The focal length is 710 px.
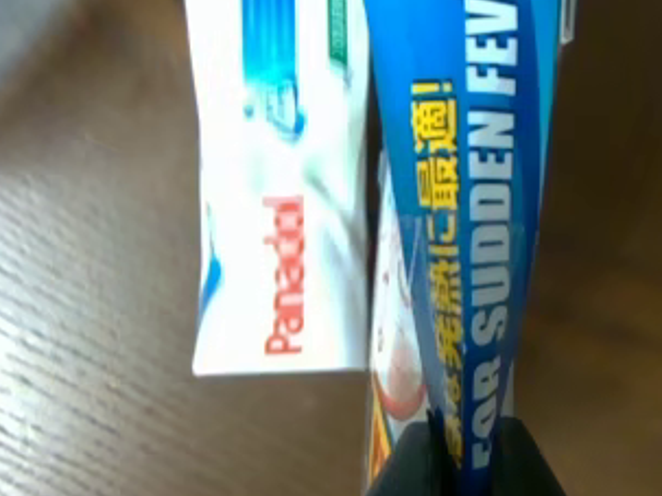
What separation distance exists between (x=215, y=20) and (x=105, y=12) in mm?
47

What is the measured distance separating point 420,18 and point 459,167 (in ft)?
0.055

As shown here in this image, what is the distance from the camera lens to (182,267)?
24.3 cm

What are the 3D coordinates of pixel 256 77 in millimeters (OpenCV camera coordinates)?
(-20, -47, 201)

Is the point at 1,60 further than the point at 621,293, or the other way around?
the point at 621,293

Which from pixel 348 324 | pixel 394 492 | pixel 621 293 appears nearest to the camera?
pixel 394 492

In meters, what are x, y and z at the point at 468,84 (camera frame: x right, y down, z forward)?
(0.015, -0.018, 0.074)

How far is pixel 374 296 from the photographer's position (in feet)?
0.710

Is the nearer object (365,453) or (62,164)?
(62,164)

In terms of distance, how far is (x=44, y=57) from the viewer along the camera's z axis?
0.750ft

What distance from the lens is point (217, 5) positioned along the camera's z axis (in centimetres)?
19.7

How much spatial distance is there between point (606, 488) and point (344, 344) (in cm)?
12.6

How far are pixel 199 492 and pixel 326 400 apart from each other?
5.2cm

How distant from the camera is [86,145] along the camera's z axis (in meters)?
0.234

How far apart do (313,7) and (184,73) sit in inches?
2.07

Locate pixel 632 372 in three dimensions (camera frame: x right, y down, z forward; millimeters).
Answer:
(114, 48, 256)

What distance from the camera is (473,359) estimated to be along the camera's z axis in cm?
7.7

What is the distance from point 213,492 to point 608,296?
15.6 centimetres

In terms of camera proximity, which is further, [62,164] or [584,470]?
[584,470]

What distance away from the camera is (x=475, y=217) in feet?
0.250

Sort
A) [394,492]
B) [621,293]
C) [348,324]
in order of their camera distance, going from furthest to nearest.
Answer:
[621,293], [348,324], [394,492]

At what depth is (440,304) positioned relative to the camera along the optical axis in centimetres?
7.9

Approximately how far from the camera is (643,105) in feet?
0.777
